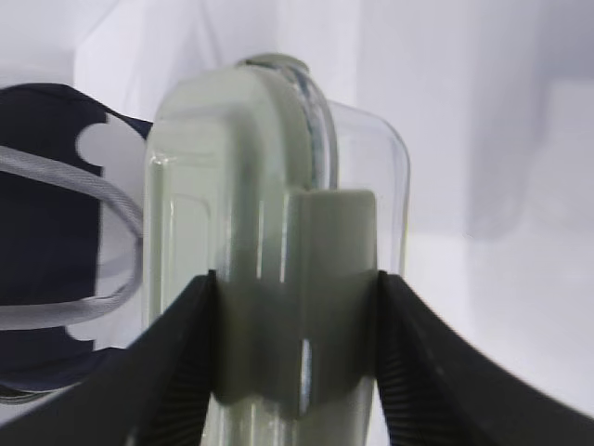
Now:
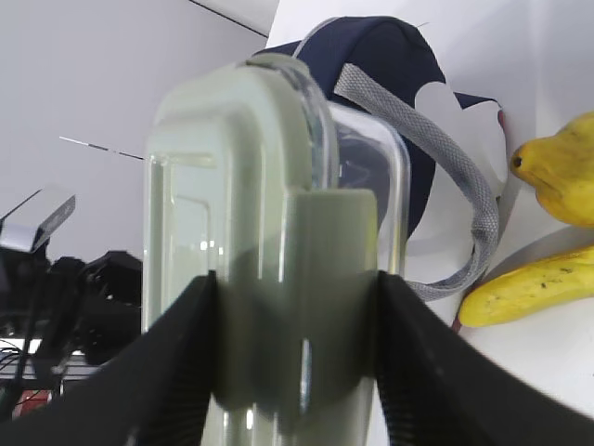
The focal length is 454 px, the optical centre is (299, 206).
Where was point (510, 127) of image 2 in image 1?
hidden
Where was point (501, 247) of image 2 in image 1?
hidden
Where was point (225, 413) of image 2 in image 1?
moved
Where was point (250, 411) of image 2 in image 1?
moved
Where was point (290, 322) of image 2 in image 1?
moved
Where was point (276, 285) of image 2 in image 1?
moved
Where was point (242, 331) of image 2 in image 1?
on the gripper
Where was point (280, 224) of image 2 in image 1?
moved
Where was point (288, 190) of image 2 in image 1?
moved
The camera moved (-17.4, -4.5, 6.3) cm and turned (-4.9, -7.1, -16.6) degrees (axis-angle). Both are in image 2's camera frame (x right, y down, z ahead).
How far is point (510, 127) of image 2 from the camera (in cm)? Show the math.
Match in image 1: hidden, so can't triangulate
Estimated depth: about 39.5 cm
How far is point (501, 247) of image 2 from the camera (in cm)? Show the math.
Match in image 1: hidden, so can't triangulate
Estimated depth: about 37.5 cm
